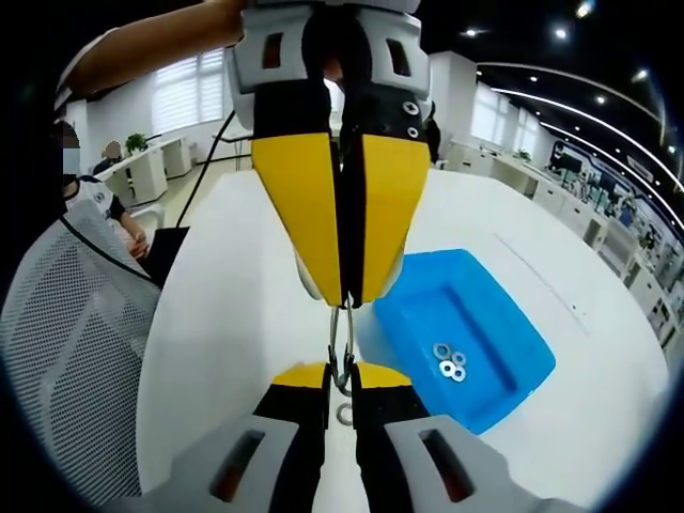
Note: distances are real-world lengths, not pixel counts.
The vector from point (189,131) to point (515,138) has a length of 7.27 meters.
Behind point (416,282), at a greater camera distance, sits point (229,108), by 2.78 meters.
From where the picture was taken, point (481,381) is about 0.16 meters away.
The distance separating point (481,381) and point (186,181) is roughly 4.03 meters.
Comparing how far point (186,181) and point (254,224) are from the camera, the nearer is point (254,224).
